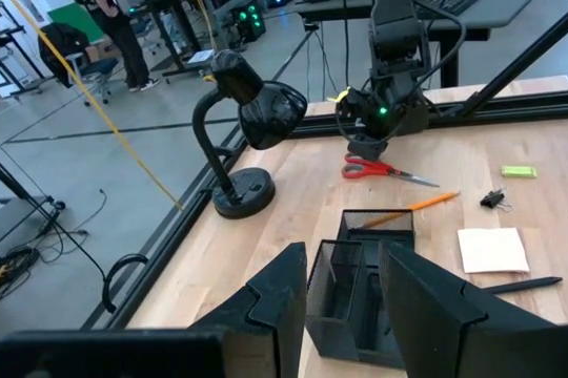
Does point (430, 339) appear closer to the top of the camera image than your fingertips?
No
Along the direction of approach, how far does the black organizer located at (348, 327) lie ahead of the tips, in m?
0.19 meters
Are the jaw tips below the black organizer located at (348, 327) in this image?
No
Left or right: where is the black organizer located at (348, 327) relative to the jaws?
Right
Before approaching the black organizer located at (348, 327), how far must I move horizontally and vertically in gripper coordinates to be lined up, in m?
0.03 meters to the right, 0.19 meters down
